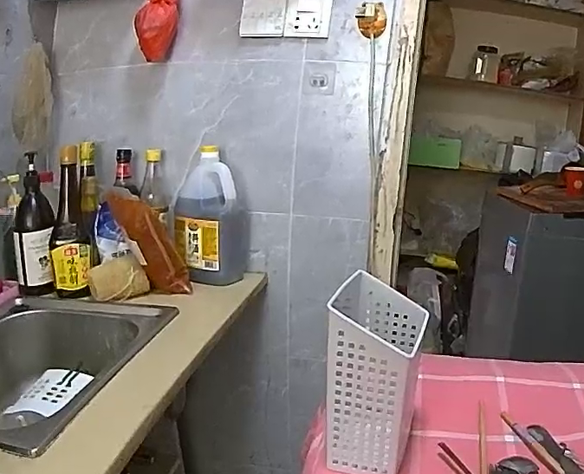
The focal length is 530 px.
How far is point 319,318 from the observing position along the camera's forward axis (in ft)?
3.515

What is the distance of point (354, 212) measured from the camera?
40.00 inches

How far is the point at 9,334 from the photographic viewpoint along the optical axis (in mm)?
857

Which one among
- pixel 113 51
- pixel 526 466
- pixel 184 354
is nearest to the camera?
pixel 526 466

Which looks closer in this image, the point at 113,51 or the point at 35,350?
the point at 35,350

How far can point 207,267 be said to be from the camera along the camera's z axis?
0.987 meters

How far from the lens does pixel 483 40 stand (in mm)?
2131

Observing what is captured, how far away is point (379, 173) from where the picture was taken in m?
0.997

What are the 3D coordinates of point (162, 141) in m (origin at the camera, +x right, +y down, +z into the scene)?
(-0.269, -0.197, 1.062)

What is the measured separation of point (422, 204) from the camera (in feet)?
7.389

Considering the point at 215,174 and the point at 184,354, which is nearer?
the point at 184,354

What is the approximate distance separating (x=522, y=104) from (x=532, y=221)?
109.8 centimetres

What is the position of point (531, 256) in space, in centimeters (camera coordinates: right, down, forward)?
(61.6, 4.2, 129.0)

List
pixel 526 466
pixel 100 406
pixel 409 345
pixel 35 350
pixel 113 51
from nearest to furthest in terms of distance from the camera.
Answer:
1. pixel 526 466
2. pixel 409 345
3. pixel 100 406
4. pixel 35 350
5. pixel 113 51

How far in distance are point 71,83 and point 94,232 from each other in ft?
1.217

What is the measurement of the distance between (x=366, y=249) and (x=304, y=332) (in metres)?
0.214

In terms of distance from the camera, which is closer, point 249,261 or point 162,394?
point 162,394

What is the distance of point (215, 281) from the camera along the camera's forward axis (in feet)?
3.239

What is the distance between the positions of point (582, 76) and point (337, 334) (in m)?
2.093

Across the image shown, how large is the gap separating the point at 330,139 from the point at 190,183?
0.892 ft

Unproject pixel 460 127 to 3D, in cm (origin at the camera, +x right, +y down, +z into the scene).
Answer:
(70.5, -49.0, 221.9)

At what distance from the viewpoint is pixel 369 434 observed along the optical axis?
1.488 feet

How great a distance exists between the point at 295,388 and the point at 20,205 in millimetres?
684
